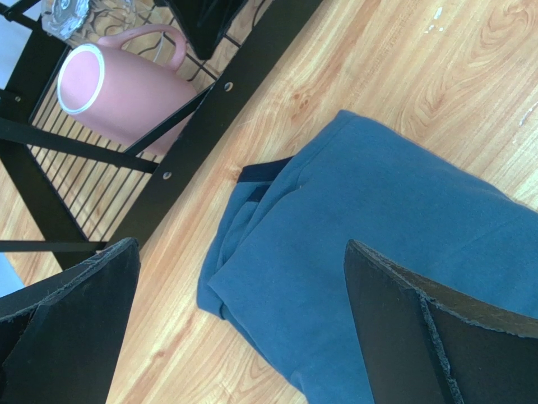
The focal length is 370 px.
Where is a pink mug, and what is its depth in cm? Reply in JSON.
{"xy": [119, 91], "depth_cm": 28.5}
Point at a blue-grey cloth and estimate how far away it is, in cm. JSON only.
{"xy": [363, 188], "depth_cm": 25.8}
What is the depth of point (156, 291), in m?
0.401
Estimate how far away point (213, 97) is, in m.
0.302
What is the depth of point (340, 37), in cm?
31.6
